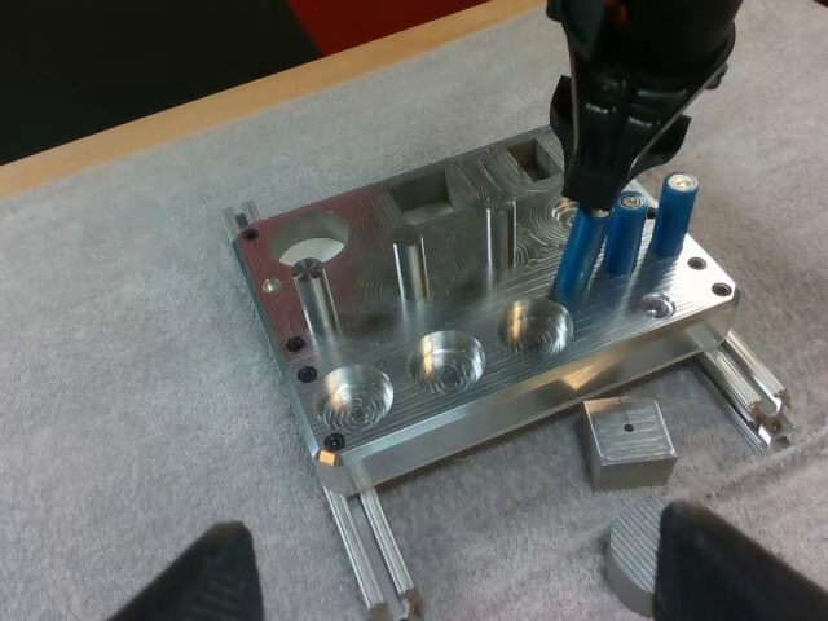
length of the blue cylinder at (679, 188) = 1.9 in
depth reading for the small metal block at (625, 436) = 16.1 in
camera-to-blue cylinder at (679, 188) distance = 16.3 in
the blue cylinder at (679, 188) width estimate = 0.7 in
